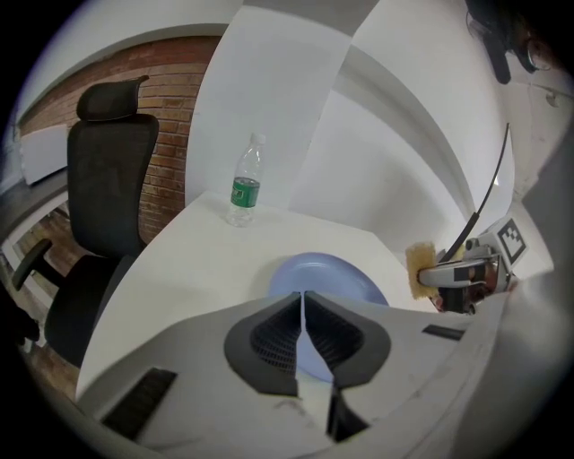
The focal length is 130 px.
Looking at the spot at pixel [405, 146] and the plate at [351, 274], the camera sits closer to the plate at [351, 274].
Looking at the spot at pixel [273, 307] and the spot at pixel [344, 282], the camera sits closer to the spot at pixel [273, 307].
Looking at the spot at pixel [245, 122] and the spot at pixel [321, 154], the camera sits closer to the spot at pixel [245, 122].
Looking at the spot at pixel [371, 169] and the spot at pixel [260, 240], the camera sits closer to the spot at pixel [260, 240].
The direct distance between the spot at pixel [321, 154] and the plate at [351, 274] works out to 21.1 in.
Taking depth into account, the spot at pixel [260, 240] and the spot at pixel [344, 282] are 8.8 in apart.
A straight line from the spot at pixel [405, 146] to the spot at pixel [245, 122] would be 34.0 in long.
